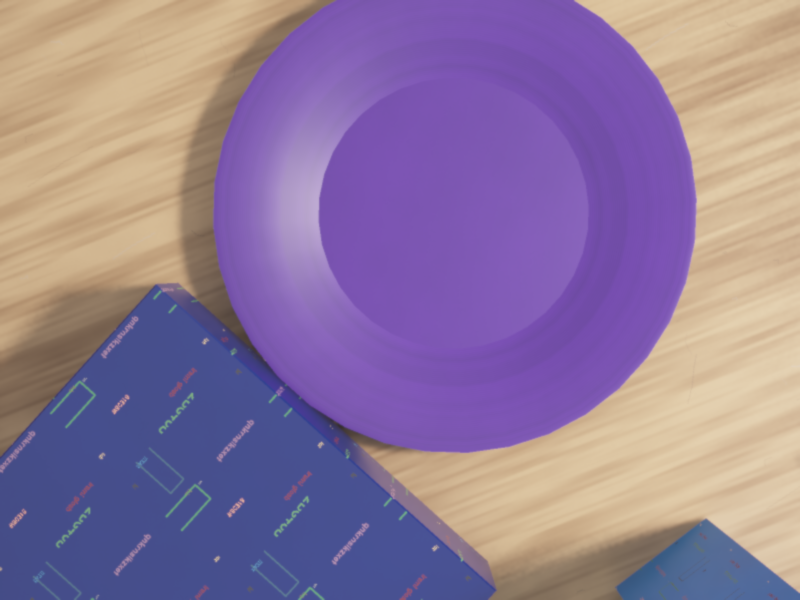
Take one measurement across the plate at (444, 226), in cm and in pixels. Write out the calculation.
Physical size ≈ 23.4 cm
Opposite edges: (213, 226), (695, 226)
Size in the image = 695 - 213 = 482 px
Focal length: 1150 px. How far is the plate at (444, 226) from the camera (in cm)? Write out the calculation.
Distance = focal length · physical size / size in the image = 1150 · 23.4 / 482 = 55.8 cm
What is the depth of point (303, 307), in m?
0.569
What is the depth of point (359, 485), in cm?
52.7
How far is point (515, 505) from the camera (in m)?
0.583
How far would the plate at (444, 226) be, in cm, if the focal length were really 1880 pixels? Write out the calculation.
Distance = focal length · physical size / size in the image = 1880 · 23.4 / 482 = 91.3 cm
